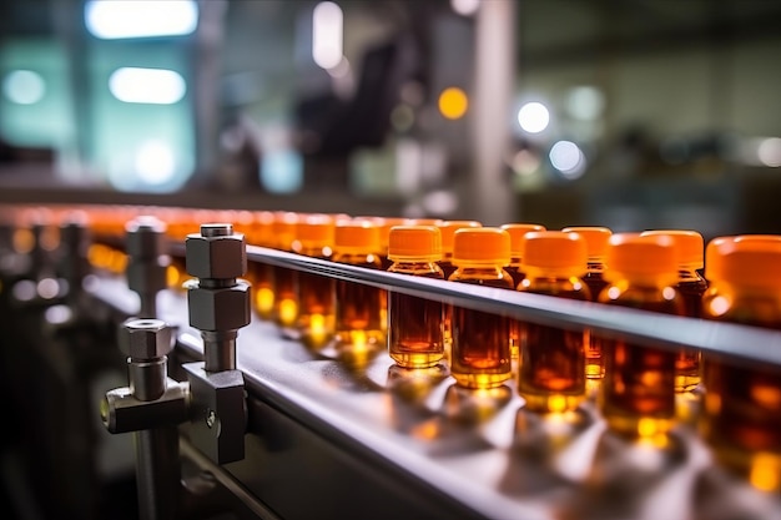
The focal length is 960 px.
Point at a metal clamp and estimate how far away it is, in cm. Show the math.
Location: (218, 341)
Opposite edges: (216, 223), (218, 463)
Span in the image = √((218 − 216)² + (463 − 223)²) = 240 px
True span ≈ 9.1 cm
Depth = focal length × true span / span in the image = 960 × 9.1 / 240 = 36.4 cm
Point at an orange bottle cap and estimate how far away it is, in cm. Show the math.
Location: (641, 258)
Opposite edges: (606, 255), (678, 264)
Span in the image = √((678 − 606)² + (264 − 255)²) = 73 px
True span ≈ 2.3 cm
Depth = focal length × true span / span in the image = 960 × 2.3 / 73 = 30.2 cm
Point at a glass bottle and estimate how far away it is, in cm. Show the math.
Location: (629, 361)
Opposite edges: (636, 435), (641, 238)
Span in the image = √((641 − 636)² + (435 − 238)²) = 197 px
True span ≈ 6.4 cm
Depth = focal length × true span / span in the image = 960 × 6.4 / 197 = 31.2 cm
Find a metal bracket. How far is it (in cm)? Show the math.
Location: (217, 413)
Opposite edges: (203, 363), (226, 463)
Span in the image = √((226 − 203)² + (463 − 363)²) = 103 px
True span ≈ 3.8 cm
Depth = focal length × true span / span in the image = 960 × 3.8 / 103 = 35.4 cm
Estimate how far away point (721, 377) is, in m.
0.293
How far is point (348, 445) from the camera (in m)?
0.306
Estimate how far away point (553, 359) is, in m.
0.325
